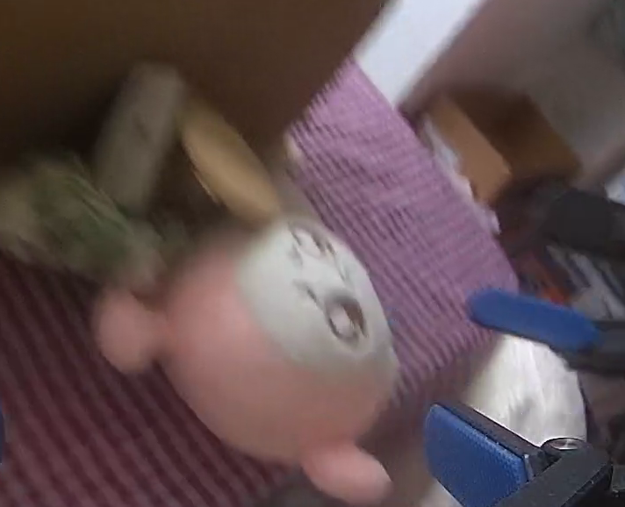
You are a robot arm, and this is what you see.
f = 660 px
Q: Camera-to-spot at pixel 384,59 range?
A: 113.5 centimeters
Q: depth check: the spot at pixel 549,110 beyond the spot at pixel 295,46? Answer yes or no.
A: Yes
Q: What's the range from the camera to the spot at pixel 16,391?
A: 21.1 centimeters
